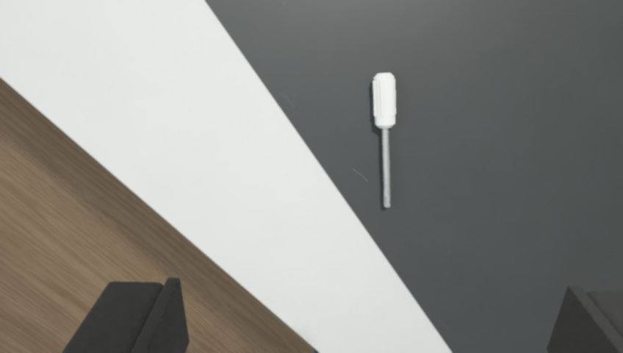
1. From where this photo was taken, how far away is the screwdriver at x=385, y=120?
About 13.4 in.
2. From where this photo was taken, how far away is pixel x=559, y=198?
About 15.1 in.
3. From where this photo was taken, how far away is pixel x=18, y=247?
About 47.8 in.
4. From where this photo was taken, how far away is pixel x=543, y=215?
About 15.2 in.
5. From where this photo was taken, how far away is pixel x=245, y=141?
About 14.1 in.
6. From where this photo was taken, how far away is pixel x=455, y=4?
About 13.1 in.
